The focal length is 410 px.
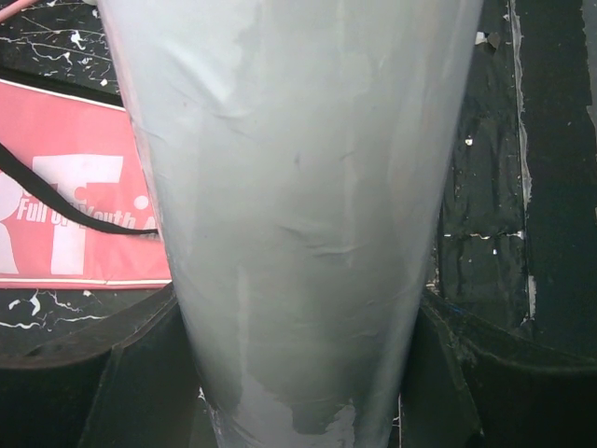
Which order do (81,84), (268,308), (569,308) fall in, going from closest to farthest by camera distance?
(268,308) → (569,308) → (81,84)

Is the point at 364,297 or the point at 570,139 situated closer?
the point at 364,297

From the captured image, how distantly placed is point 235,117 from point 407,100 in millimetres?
26

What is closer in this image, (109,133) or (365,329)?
(365,329)

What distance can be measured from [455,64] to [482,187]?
11.11 inches

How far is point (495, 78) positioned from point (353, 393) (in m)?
0.320

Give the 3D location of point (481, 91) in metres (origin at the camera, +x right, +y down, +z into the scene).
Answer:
(0.151, -0.109, 0.329)

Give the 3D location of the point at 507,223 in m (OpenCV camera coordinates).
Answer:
(0.163, 0.000, 0.311)

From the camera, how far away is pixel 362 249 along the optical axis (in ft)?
0.235

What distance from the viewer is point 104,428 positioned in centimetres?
7.0

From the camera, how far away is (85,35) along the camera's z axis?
0.380 m

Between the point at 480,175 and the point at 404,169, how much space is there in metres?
0.285

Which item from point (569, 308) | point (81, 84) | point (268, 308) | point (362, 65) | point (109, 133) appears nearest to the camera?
point (362, 65)

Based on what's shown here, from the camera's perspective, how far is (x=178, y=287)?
8.8 centimetres

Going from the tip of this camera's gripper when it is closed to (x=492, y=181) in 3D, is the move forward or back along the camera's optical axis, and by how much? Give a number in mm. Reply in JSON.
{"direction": "forward", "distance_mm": 168}

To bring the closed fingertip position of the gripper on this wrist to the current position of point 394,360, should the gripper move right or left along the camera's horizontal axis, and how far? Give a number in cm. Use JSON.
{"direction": "right", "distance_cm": 2.3}

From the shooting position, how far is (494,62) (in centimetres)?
33.0

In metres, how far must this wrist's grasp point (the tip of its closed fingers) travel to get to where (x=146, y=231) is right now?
0.211

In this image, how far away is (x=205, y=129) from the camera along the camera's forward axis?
0.201 ft

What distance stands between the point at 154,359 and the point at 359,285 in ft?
0.168

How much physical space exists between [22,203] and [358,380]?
0.361 meters

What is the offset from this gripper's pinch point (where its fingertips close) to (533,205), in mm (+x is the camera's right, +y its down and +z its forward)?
(182, -33, 159)

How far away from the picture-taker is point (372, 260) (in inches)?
2.91

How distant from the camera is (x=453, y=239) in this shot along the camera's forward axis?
31.7 cm

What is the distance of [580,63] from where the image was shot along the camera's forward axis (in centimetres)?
31.9

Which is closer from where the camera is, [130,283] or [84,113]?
[130,283]

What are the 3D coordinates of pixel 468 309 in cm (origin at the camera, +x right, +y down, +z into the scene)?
(13.2, 6.6, 30.8)
